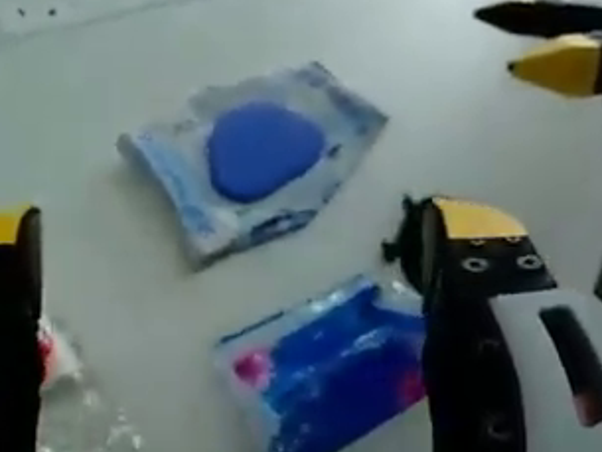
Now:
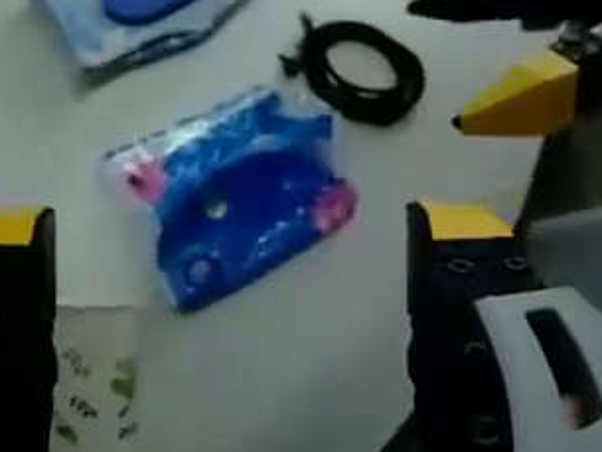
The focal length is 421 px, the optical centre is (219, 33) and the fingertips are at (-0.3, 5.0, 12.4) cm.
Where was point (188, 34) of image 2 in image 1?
[298, 216]
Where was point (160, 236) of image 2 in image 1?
[272, 434]
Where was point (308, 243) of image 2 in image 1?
[393, 413]
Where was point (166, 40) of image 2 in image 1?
[276, 222]
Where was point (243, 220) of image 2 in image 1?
[340, 404]
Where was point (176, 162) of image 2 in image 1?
[283, 354]
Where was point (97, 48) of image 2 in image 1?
[209, 230]
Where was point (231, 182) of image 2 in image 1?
[335, 378]
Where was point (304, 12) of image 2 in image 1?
[407, 193]
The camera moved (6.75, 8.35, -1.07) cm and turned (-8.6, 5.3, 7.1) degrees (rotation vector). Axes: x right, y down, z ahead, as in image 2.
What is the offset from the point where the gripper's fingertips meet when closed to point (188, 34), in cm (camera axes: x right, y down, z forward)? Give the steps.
Same point in image 1: (298, 216)
Lens distortion: too large to triangulate
Depth by eye ≈ 31.9 cm
Right of the camera = (x - centre x) × depth / focal length = (188 - 219) × 31.9 / 421 = -2.3 cm
Down from the camera = (y - centre y) × depth / focal length = (34 - 33) × 31.9 / 421 = 0.1 cm
Offset = (right, down, depth) - fingertips = (-2.3, 0.1, 31.9) - (-0.3, 5.0, 12.4) = (-2.0, -4.9, 19.5) cm
Would the fingertips close on that exact spot? no
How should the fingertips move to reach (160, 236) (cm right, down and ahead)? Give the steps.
Same point in image 1: (272, 434)
Lens distortion: too large to triangulate
Depth by eye ≈ 18.9 cm
Right of the camera ≈ -2.9 cm
Down from the camera ≈ 10.0 cm
Offset = (right, down, depth) - fingertips = (-2.9, 10.0, 18.9) - (-0.3, 5.0, 12.4) = (-2.6, 5.0, 6.5) cm
Would the fingertips close on that exact spot? no
